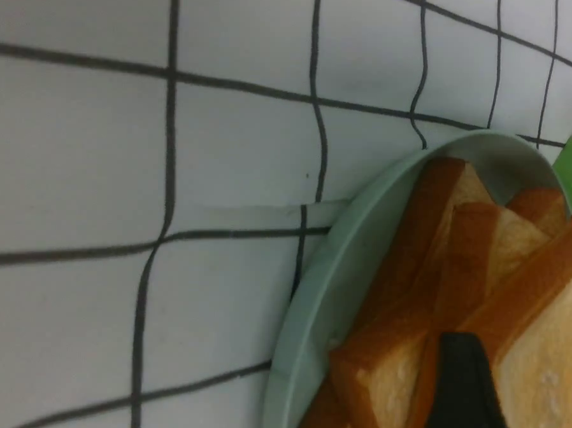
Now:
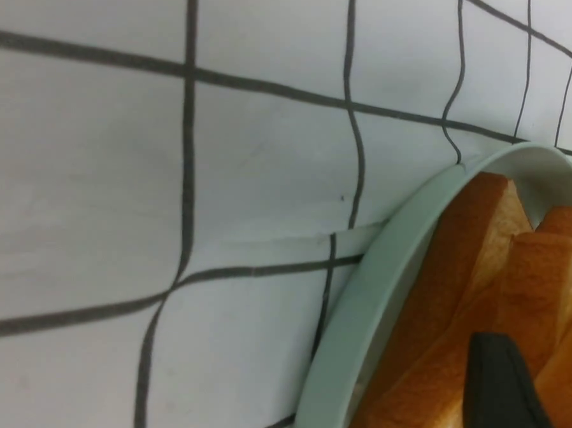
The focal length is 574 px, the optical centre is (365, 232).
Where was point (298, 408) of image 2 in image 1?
[274, 354]
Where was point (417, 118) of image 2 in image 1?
[383, 111]
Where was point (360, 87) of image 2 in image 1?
[324, 85]
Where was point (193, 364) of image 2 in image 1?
[181, 304]
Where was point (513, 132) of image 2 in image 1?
[486, 124]
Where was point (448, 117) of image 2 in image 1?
[416, 110]
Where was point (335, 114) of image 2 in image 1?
[301, 107]
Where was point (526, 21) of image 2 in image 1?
[495, 25]
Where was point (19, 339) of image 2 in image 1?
[42, 270]
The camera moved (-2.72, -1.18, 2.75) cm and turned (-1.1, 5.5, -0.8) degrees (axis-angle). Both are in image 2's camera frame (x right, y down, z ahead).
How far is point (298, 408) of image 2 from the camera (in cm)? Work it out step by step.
Match in image 1: (274, 354)
Lens distortion: small
Without the rotation = (274, 354) rotated by (1.1, -5.5, 0.8) degrees = (215, 343)
Disparity in x = 215 - 298 = -83 px
Pixels from centre = 215 - 365 = -150 px
Depth = (focal length * move right - pixels from centre * move ahead) / disparity = (574 * (-2.72) - (-150) * 2.75) / (-83) = (-1561.28 - (-412.5)) / (-83) = -1148.78 / (-83) = 13.8 cm
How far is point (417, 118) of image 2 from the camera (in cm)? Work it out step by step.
Match in image 1: (383, 111)
Lens distortion: small
Without the rotation = (383, 111) rotated by (1.1, -5.5, 0.8) degrees = (330, 99)
Disparity in x = 330 - 417 = -87 px
Pixels from centre = 330 - 365 = -35 px
Depth = (focal length * move right - pixels from centre * move ahead) / disparity = (574 * (-2.72) - (-35) * 2.75) / (-87) = (-1561.28 - (-96.25)) / (-87) = -1465.03 / (-87) = 16.8 cm
